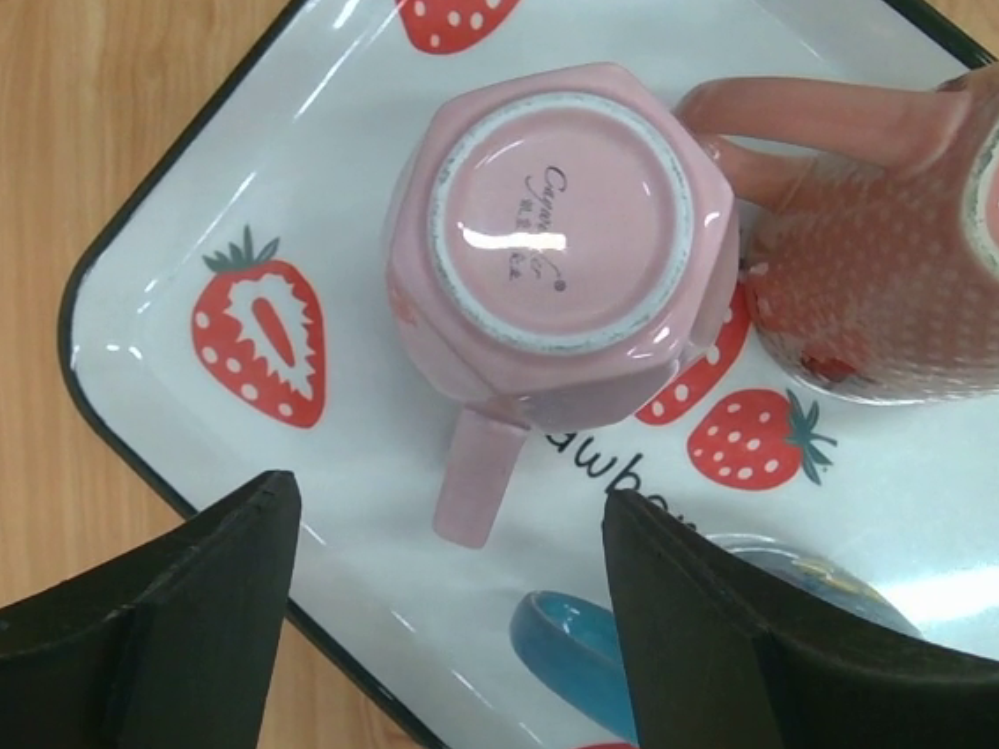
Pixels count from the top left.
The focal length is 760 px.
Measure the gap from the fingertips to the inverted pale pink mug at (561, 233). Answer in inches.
The fingertips are 2.1 inches from the inverted pale pink mug at (561, 233).

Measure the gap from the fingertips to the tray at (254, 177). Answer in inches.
The fingertips are 6.2 inches from the tray at (254, 177).

